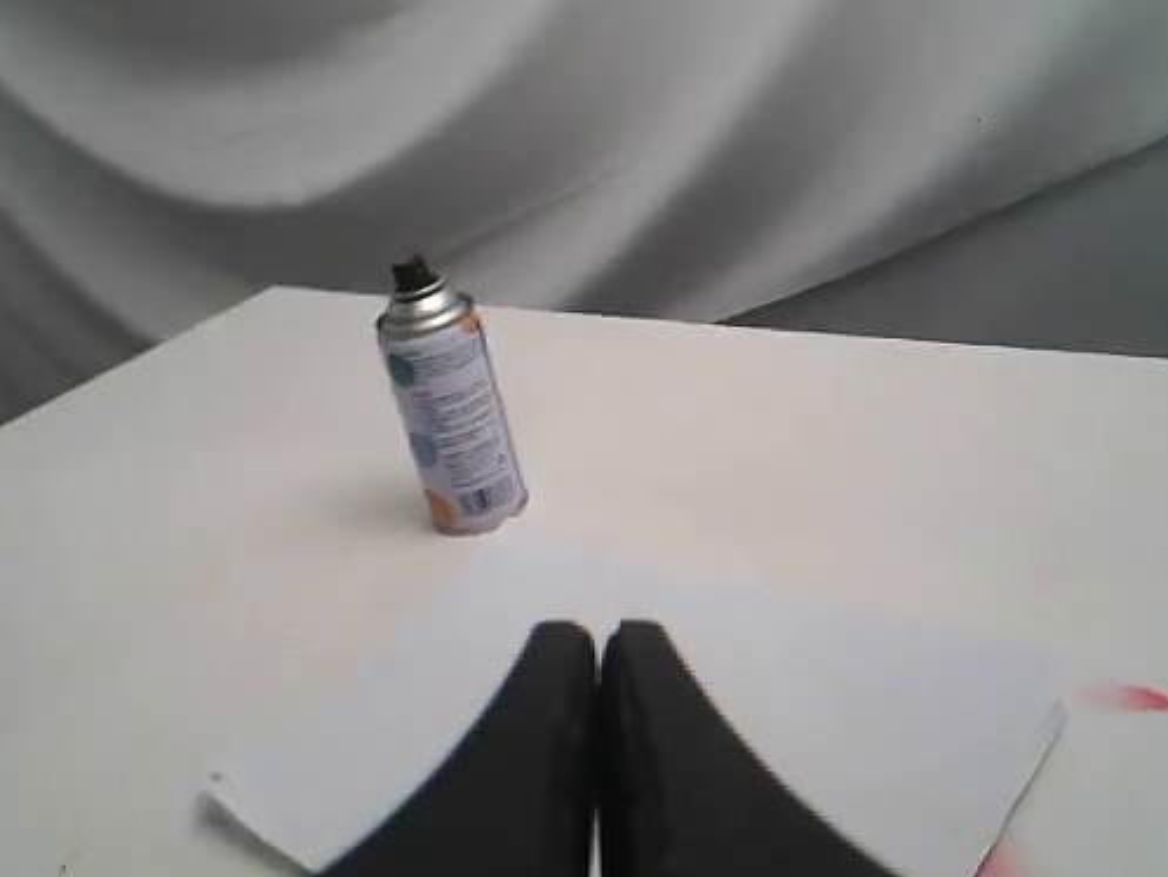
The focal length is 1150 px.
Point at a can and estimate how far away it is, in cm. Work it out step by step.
Pixel: (428, 330)
Edges: (409, 263), (488, 529)
Size in pixels = sqrt((488 - 409)^2 + (529 - 263)^2) = 277 px
Physical size: about 16.0 cm
Depth = focal length * physical size / size in pixels = 1150 * 16.0 / 277 = 66.4 cm
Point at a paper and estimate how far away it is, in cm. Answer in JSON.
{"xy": [908, 730], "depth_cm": 45.8}
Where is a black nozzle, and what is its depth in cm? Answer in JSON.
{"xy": [412, 276], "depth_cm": 64.0}
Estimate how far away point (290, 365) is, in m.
1.004
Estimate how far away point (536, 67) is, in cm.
113.0
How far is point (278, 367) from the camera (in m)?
1.005
